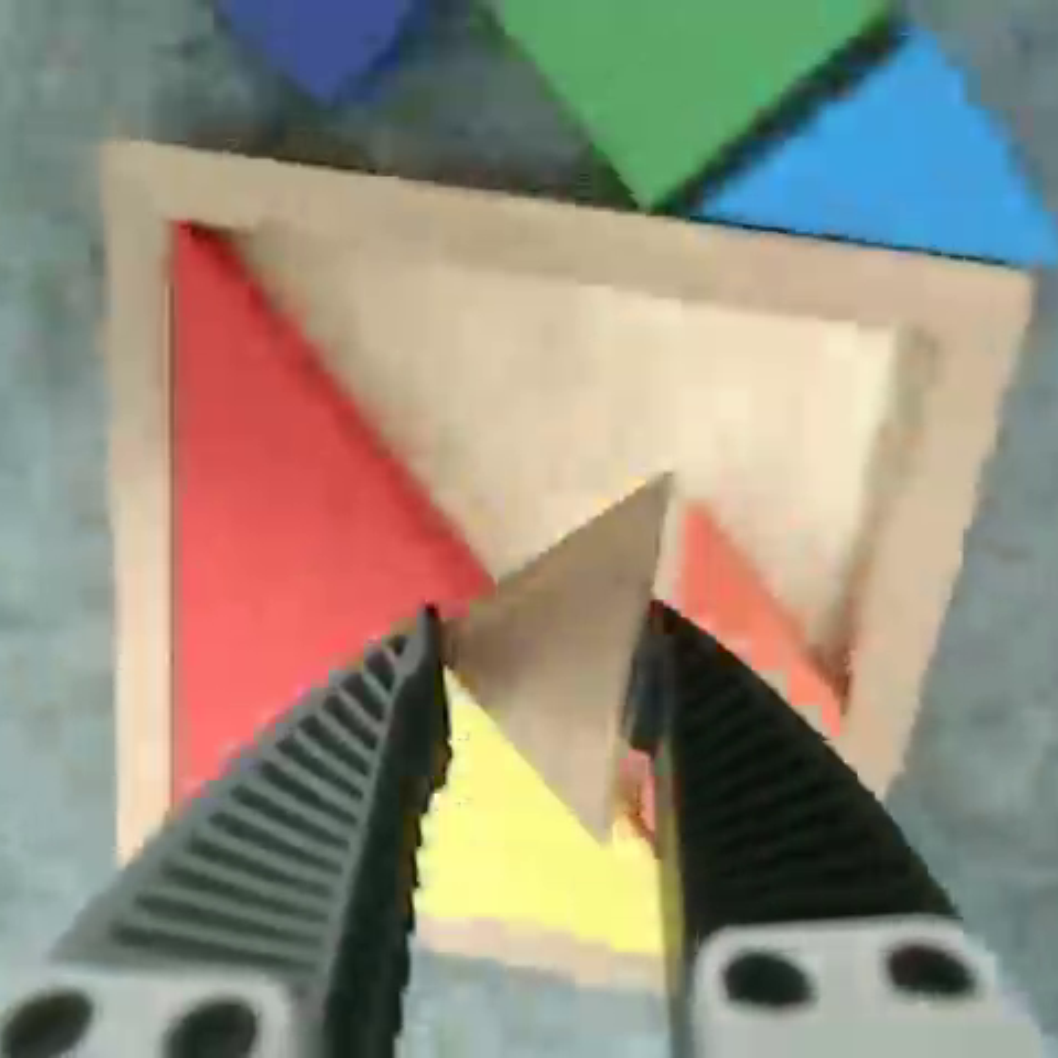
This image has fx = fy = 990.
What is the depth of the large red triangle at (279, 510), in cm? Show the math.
Physical span ~ 3.8 cm
Edge pixels: (175, 511), (435, 509)
Apparent span = sqrt((435 - 175)**2 + (511 - 509)**2) = 260 px
Depth = focal length * physical span / apparent span = 990 * 3.8 / 260 = 14.5 cm
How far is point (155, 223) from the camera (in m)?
0.135
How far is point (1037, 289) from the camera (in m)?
0.130
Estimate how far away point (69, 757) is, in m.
0.178
